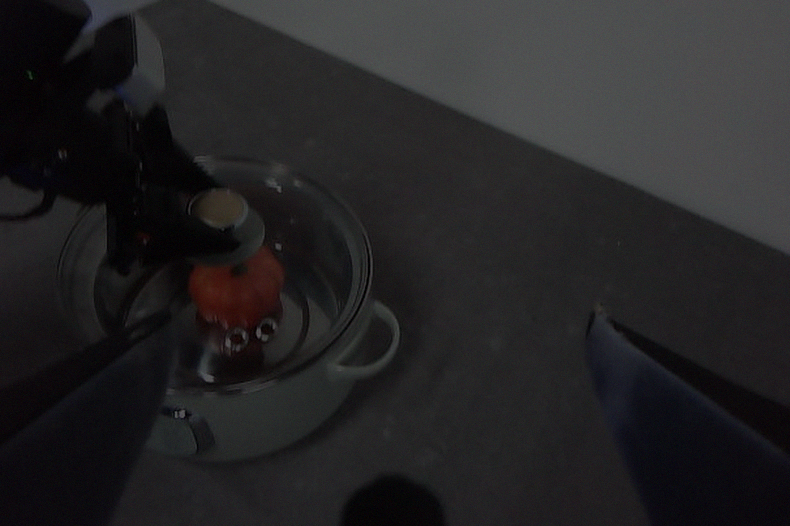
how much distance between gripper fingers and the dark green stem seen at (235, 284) 39.6 cm from the fingertips.
